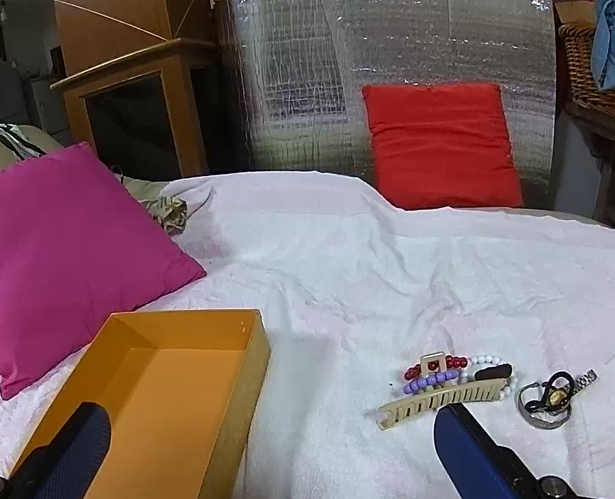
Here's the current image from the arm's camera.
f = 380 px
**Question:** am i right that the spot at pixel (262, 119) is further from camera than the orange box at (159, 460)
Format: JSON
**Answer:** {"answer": true}

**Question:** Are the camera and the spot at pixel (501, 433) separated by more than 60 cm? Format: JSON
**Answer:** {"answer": false}

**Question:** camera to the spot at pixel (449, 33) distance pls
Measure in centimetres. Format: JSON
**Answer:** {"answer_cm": 91.9}

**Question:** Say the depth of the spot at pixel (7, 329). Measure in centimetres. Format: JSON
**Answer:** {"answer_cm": 38.1}

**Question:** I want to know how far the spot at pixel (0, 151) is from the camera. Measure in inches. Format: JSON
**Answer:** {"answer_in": 27.3}

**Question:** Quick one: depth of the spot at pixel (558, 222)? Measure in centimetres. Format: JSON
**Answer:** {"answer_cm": 70.8}

